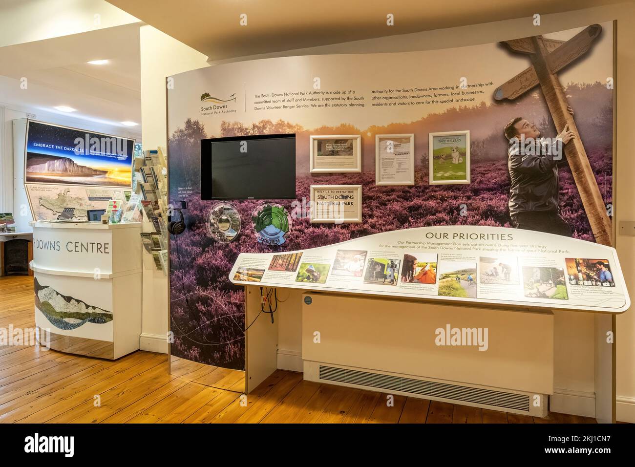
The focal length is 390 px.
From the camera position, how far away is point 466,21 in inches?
105

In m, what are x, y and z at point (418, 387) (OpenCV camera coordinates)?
(0.71, 1.08, 2.74)

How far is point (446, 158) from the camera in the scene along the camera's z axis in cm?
258

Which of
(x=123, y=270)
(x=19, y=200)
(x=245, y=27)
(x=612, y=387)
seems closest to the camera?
(x=612, y=387)

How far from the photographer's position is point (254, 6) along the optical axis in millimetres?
2535

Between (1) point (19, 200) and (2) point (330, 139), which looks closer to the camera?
(2) point (330, 139)

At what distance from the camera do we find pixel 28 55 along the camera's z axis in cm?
419

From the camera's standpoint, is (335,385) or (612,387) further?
(335,385)

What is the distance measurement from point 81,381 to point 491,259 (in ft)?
10.3

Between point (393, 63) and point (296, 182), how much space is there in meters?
1.05

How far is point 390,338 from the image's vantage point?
276cm

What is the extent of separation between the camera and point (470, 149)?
8.33 feet

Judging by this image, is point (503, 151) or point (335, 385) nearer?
point (503, 151)

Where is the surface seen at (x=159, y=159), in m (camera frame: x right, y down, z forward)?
(-1.42, -0.66, 3.50)

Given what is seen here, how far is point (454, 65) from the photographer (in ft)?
8.30

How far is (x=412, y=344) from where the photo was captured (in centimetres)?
271

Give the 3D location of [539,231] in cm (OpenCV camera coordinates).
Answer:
(136, -1, 239)

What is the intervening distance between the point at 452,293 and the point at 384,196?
0.82 m

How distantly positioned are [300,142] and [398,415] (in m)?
1.99

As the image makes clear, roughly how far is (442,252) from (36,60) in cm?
481

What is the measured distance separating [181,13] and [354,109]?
4.36 feet

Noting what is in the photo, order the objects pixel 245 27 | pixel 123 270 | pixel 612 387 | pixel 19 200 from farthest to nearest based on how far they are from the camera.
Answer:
pixel 19 200
pixel 123 270
pixel 245 27
pixel 612 387

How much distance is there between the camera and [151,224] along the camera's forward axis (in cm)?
365
